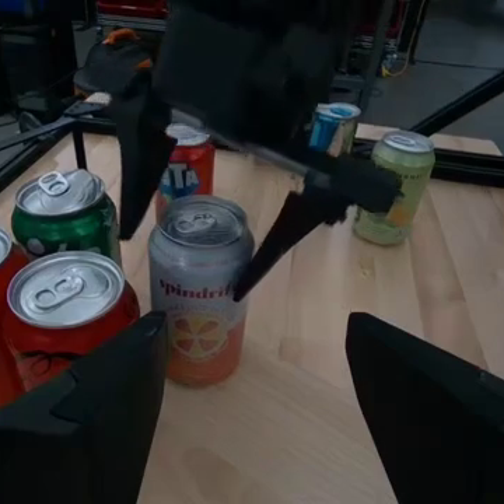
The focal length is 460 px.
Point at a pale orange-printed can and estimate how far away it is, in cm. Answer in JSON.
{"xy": [205, 286], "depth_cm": 26.9}
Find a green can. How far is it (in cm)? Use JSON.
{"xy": [67, 210], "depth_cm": 27.7}
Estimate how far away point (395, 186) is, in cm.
21.9
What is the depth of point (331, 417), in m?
0.319
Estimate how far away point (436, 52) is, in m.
4.331
